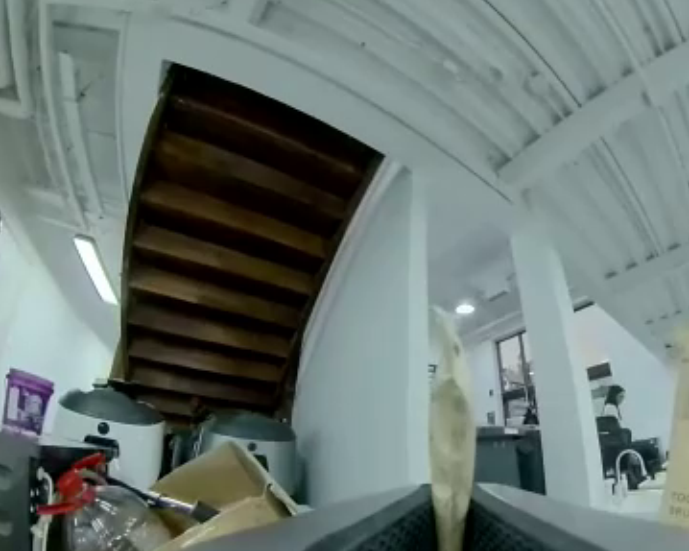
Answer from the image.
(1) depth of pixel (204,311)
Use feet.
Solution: 6.8
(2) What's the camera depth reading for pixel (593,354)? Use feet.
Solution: 15.5
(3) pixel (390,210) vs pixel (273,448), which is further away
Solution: pixel (390,210)
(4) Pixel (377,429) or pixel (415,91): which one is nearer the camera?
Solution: pixel (377,429)
